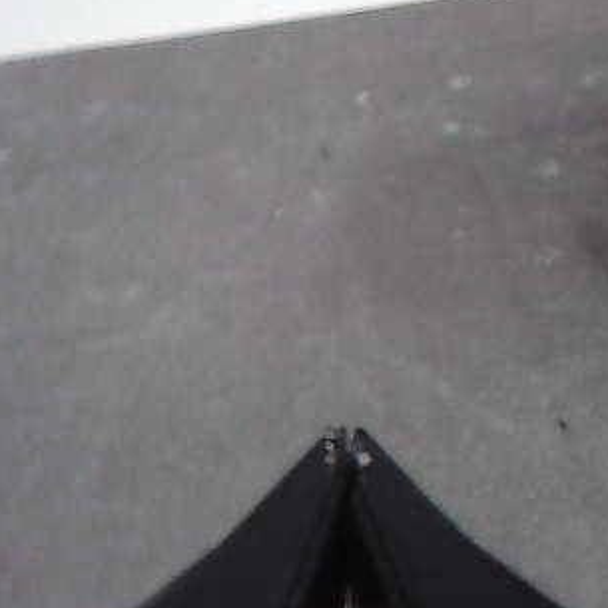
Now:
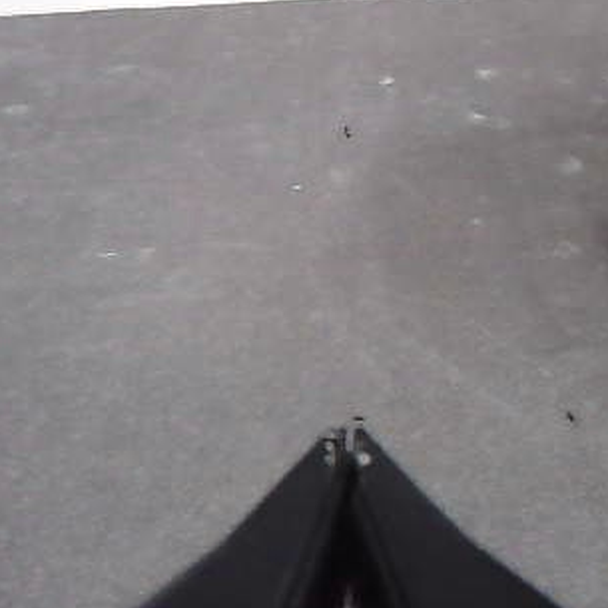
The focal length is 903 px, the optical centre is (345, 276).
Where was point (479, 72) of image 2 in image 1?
[452, 82]
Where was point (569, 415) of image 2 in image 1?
[561, 423]
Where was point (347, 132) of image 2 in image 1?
[326, 153]
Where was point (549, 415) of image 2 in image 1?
[541, 424]
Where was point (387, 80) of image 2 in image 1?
[362, 97]
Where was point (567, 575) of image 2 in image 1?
[567, 585]
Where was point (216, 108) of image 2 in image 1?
[194, 139]
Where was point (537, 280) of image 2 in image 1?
[521, 288]
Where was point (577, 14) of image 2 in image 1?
[545, 17]
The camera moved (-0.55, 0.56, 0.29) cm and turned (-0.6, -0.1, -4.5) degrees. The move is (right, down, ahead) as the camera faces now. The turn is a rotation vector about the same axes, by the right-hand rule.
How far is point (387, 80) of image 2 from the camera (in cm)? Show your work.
Same point in image 1: (362, 97)
Lens distortion: small
With the camera's turn undone = (362, 97) rotated by (0.6, 0.1, 4.5) degrees = (378, 89)
Shift in x = 378 - 387 = -9 px, too small to triangulate
Depth ~ 58.8 cm
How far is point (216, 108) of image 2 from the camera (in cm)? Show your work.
Same point in image 1: (194, 139)
Lens distortion: small
With the camera's turn undone = (194, 139) rotated by (0.6, 0.1, 4.5) degrees = (207, 118)
Shift in y = 118 - 108 = 10 px
Pixels from centre = 118 - 276 = -158 px
Depth = (focal length * move down - pixels from centre * move ahead) / shift = (903 * 0.56 - (-158) * 0.29) / 10 = (505.68 - (-45.82)) / 10 = 551.5 / 10 = 55.1 cm
